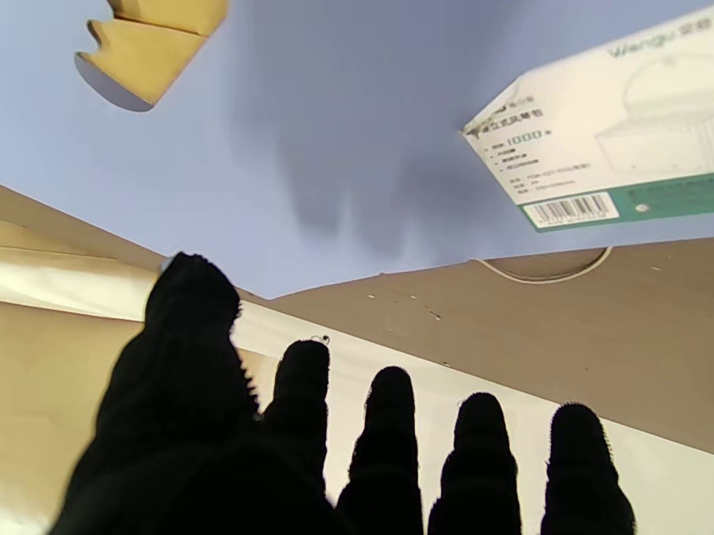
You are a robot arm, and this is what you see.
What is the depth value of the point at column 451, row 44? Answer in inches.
5.3in
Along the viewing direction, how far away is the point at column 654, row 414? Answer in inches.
15.2in
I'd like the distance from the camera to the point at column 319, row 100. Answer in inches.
6.9in
